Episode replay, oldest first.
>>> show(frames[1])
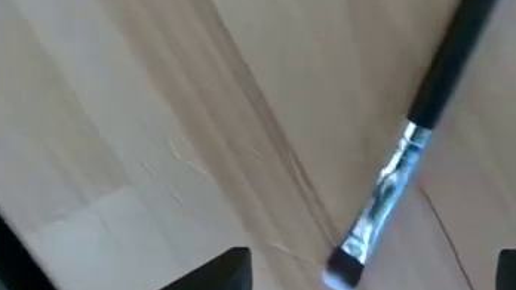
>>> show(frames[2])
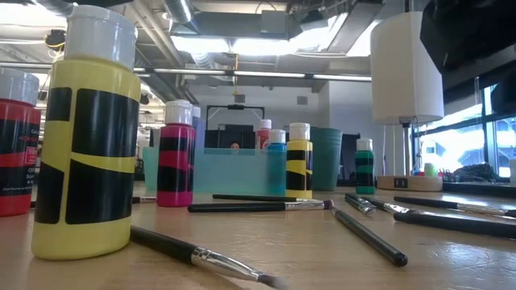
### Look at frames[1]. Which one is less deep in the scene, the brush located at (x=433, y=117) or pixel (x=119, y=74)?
The brush located at (x=433, y=117) sits closer.

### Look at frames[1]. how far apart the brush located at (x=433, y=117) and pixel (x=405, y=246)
Around 38 mm.

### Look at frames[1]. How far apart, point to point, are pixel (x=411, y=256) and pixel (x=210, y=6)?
My estimate is 84 mm.

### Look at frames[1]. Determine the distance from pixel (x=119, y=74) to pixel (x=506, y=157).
Best guess: 103 mm.

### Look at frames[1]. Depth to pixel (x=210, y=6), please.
Its depth is about 124 mm.

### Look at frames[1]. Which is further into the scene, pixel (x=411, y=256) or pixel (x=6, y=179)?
It would be pixel (x=6, y=179).

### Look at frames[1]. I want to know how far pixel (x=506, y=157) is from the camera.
It's about 113 mm away.

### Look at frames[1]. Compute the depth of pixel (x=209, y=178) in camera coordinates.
Depth: 137 mm.

